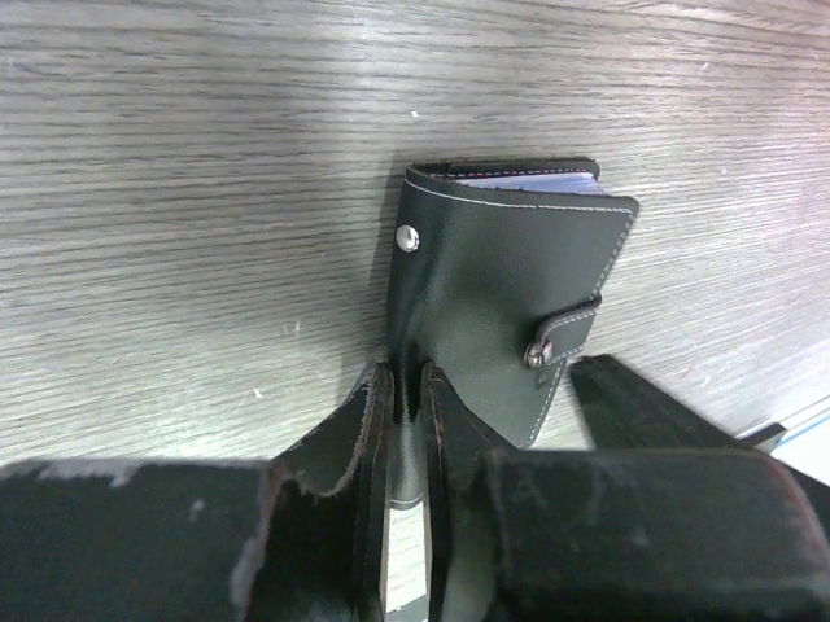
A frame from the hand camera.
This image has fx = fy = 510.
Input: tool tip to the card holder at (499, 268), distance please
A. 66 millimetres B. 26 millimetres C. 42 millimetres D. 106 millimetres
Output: C. 42 millimetres
